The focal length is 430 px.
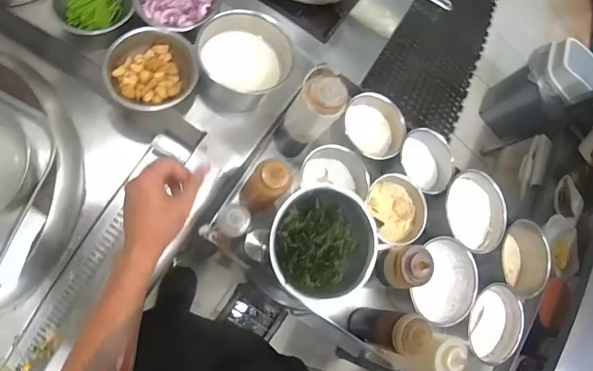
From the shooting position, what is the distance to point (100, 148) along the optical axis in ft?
2.303

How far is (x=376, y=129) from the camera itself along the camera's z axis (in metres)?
0.797

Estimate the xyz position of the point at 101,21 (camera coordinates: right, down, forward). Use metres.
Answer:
(-0.329, -0.310, 0.668)

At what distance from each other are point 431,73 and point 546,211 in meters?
0.847

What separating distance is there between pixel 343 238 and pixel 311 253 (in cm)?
6.4

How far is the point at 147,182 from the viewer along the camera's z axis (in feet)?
1.521

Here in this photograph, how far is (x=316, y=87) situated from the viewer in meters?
0.588

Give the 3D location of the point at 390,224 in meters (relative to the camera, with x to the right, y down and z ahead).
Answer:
(0.175, 0.068, 0.778)

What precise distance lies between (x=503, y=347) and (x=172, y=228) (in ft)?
2.308

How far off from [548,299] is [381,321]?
0.701m

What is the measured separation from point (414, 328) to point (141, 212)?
0.414 meters

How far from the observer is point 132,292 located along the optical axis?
431mm

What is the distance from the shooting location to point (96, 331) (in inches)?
15.99

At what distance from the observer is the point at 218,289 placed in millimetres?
1380

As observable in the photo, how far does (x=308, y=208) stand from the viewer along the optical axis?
0.642 metres

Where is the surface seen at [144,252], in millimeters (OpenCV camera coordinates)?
(-168, 73, 448)

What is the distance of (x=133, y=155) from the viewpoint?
723 mm
